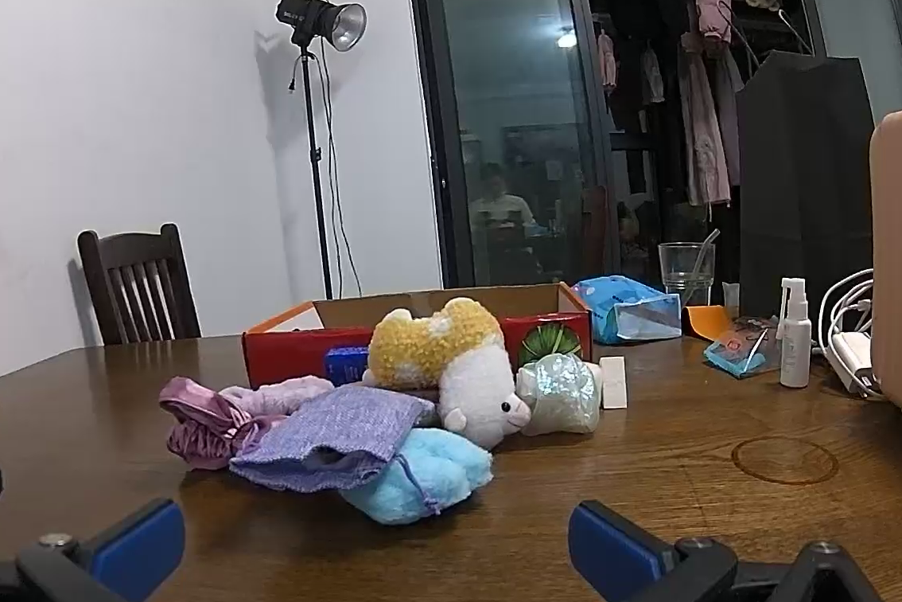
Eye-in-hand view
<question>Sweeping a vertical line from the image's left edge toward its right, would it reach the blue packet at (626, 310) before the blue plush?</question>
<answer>no</answer>
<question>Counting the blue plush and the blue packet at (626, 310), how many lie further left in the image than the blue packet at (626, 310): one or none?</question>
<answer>one</answer>
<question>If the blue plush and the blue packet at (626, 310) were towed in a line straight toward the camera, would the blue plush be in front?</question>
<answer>yes</answer>
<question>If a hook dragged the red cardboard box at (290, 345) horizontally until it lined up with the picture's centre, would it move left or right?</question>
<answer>right</answer>
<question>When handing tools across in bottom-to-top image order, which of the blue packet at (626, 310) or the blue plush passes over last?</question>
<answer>the blue packet</answer>
